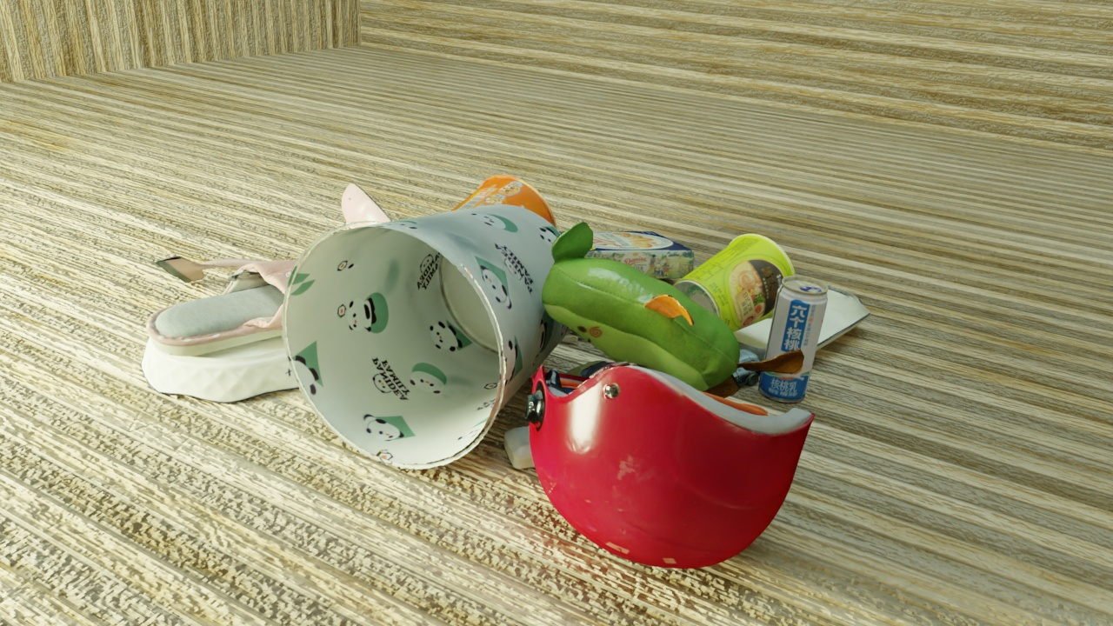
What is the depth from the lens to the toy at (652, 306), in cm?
74.5
